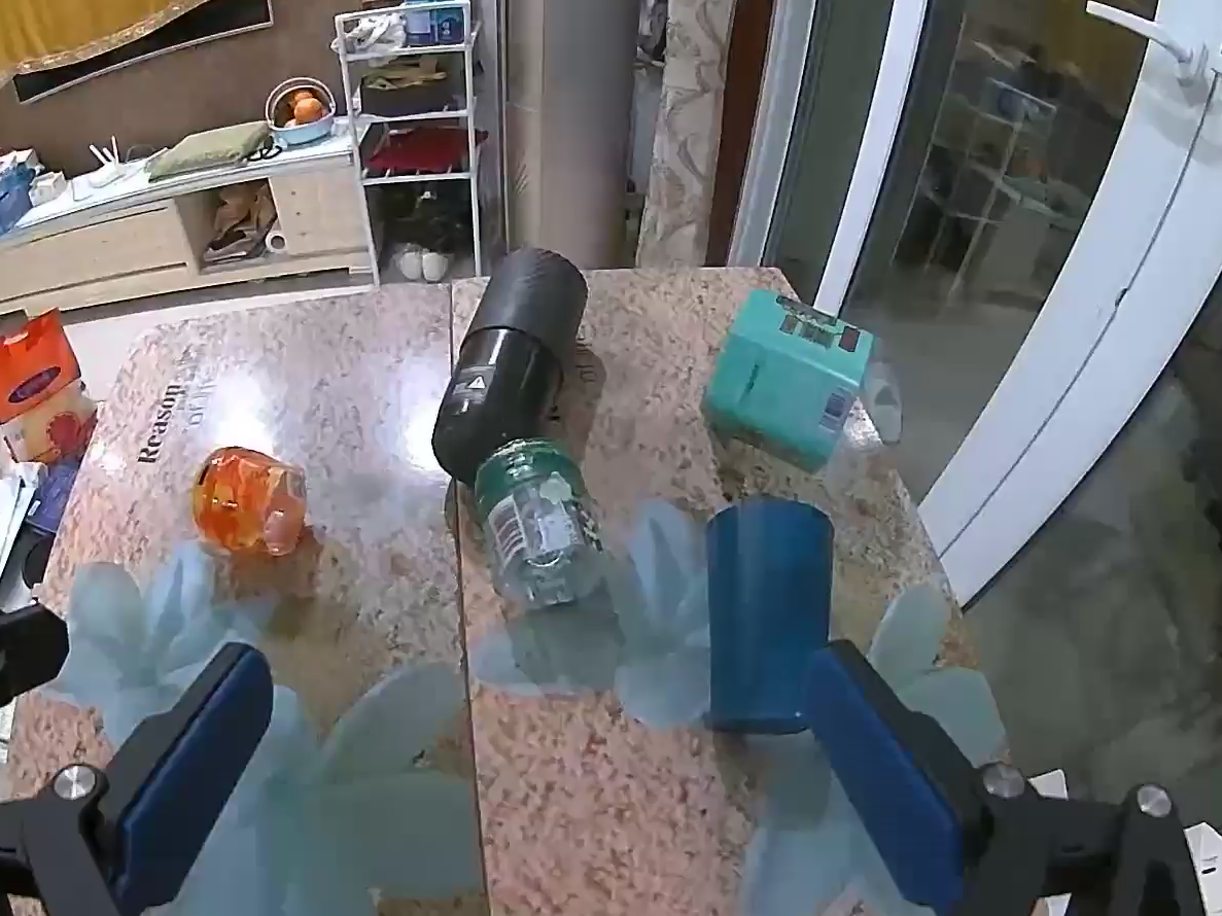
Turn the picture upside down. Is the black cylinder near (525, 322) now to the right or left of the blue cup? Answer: right
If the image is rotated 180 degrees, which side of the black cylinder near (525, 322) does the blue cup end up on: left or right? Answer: left
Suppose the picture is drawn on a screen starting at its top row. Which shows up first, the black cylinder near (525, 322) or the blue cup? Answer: the black cylinder
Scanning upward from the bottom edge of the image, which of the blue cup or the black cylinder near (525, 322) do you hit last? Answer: the black cylinder
